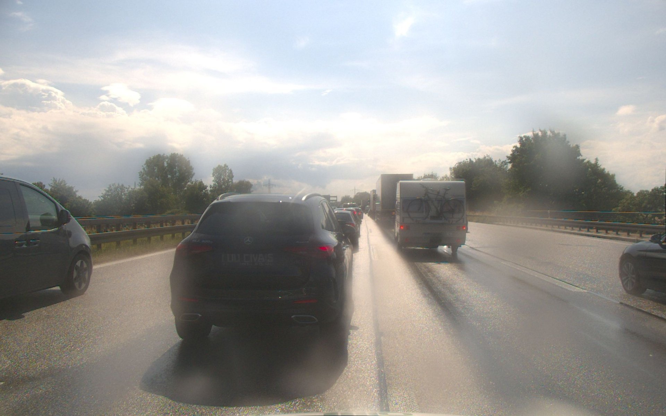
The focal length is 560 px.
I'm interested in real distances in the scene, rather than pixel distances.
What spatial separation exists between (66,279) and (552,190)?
168 feet

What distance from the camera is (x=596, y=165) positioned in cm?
5598

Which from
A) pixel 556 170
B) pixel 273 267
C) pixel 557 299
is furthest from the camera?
pixel 556 170

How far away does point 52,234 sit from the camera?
884 cm

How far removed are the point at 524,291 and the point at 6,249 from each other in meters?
8.42

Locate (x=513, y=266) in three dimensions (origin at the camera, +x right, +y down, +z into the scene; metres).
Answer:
(4.52, 1.54, 14.48)

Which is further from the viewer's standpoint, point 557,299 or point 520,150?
point 520,150

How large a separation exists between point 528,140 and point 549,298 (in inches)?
2047

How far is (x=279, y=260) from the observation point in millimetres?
5427

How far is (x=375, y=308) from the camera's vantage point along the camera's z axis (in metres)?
8.44

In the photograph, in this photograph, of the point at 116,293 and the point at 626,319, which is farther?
the point at 116,293

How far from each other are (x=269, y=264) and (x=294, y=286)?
1.18 feet

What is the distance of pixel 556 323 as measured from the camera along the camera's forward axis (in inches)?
291

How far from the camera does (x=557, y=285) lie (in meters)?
11.1

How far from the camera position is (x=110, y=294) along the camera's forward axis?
9.82m

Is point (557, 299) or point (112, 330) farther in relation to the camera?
point (557, 299)

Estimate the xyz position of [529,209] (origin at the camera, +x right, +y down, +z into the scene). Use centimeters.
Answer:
(1669, 41, 4896)

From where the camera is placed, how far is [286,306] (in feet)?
17.6

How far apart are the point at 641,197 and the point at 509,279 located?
4305 cm

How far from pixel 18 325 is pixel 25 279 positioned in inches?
46.0

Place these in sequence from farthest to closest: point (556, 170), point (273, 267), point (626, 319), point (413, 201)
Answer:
point (556, 170) → point (413, 201) → point (626, 319) → point (273, 267)

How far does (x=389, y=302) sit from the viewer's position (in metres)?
9.01

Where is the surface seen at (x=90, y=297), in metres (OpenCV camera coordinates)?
(-4.21, 1.50, 9.51)
